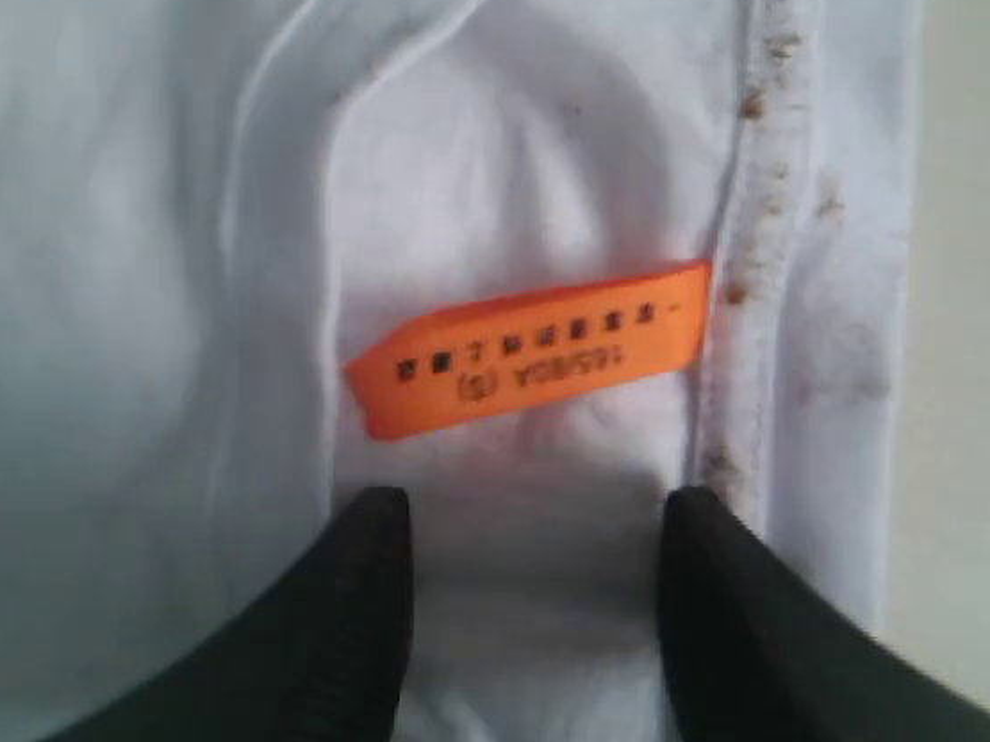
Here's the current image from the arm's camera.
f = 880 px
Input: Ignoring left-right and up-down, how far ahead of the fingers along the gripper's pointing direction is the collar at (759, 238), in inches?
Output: Around 0.7 inches forward.
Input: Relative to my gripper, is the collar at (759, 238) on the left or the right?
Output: I'm going with right.
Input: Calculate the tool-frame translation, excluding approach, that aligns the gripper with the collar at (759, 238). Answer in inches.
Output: It's 1.2 inches right and 1.6 inches up in the gripper's frame.
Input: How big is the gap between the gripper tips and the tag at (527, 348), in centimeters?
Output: About 2.9 centimeters straight-line.
